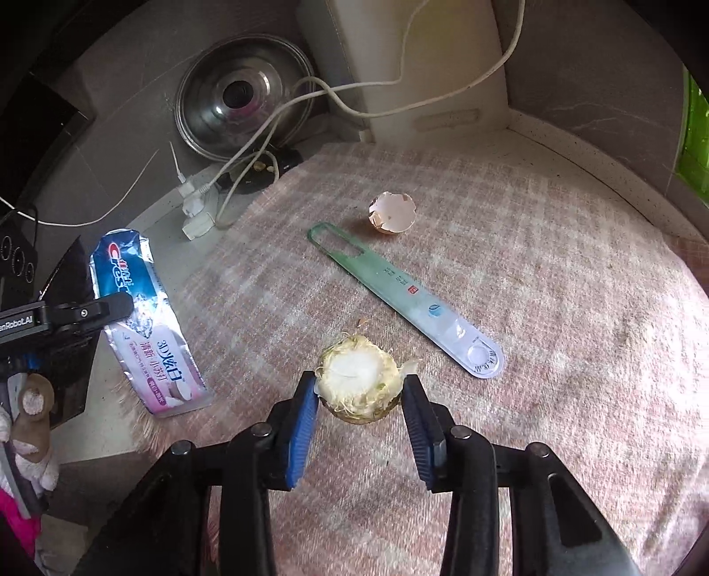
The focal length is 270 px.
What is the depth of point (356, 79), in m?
0.288
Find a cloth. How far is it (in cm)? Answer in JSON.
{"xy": [584, 371], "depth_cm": 12.9}
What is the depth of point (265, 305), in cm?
23.7
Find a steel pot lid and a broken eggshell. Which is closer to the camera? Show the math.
Steel pot lid: pixel (235, 87), depth ~ 35.9 cm
Broken eggshell: pixel (392, 212), depth ~ 23.8 cm
Comparison: 23.8 < 35.9
Closer: broken eggshell
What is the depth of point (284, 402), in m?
0.099
